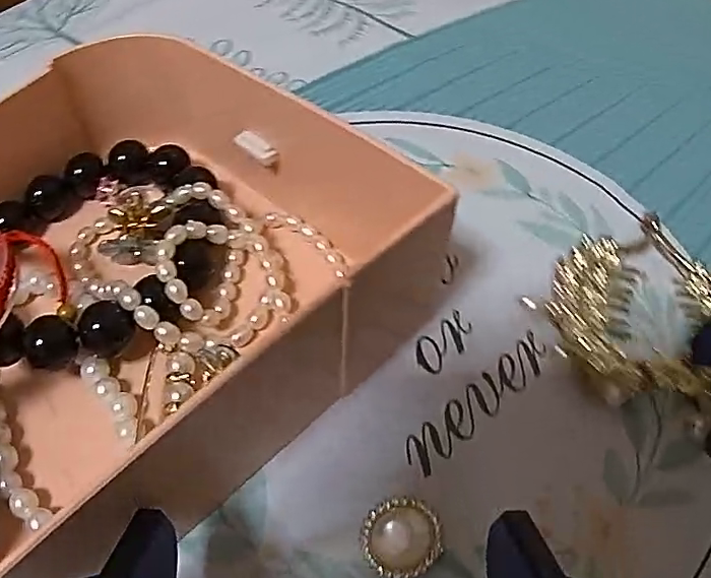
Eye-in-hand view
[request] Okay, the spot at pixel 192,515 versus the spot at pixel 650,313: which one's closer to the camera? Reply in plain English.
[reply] The spot at pixel 192,515, I think.
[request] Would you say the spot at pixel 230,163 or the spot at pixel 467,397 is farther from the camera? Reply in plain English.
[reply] The spot at pixel 230,163 is the more distant one.
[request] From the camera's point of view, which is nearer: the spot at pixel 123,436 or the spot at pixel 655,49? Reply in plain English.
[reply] The spot at pixel 123,436 is nearer.
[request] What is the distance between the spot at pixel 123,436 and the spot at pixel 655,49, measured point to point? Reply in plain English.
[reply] They're about 30.4 cm apart.
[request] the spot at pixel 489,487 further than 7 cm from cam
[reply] yep
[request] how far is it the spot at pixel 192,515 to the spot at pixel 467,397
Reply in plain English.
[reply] Looks like 7.6 cm.
